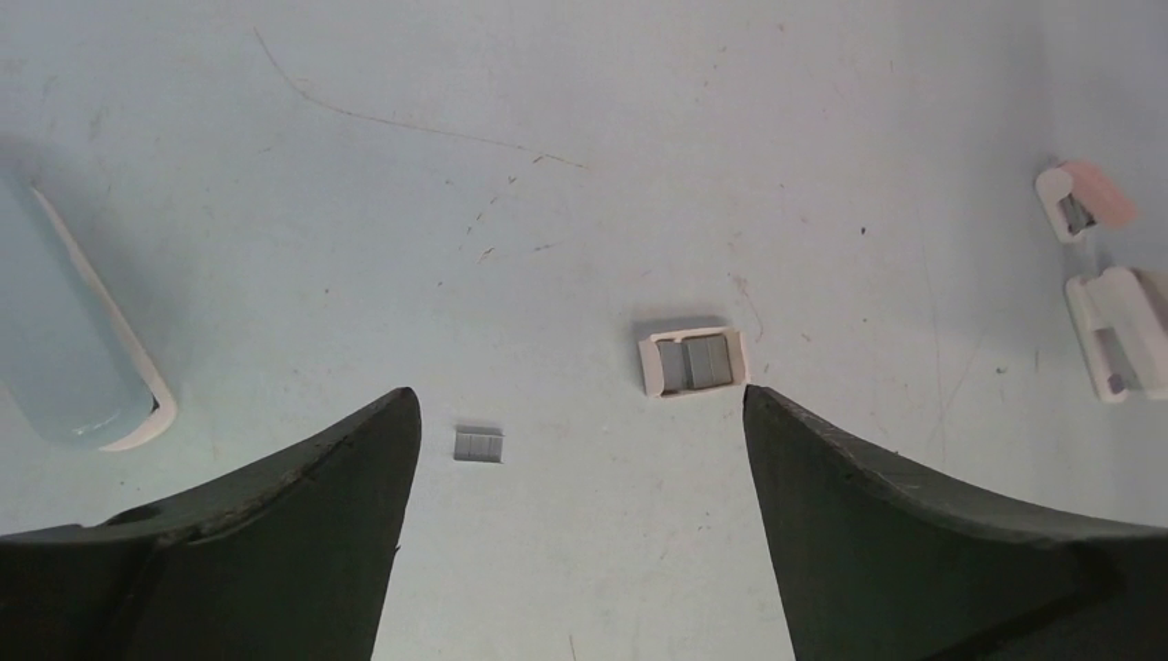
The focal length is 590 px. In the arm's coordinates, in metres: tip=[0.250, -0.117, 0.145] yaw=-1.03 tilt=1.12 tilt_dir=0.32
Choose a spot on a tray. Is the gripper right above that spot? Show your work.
Tray: at (693, 361)
Where the gripper would land: (464, 424)
Error right in the picture ~ 0.121 m
Error up in the picture ~ 0.035 m
Picture right, in the arm's axes = (cos(yaw), sin(yaw)) = (cos(-1.03), sin(-1.03)) = (0.515, -0.857)
Picture up, in the arm's axes = (-sin(yaw), cos(yaw)) = (0.857, 0.515)
Move = error right * picture right + error up * picture up = 0.121 * (0.515, -0.857) + 0.035 * (0.857, 0.515) = (0.092, -0.086) m
Goal = tip + move = (0.250, -0.117) + (0.092, -0.086) = (0.342, -0.203) m
Length of the move = sqrt(0.092**2 + (-0.086)**2) = 0.126 m
Lined up (within 0.02 m)? 0.126 >= 0.02, so no
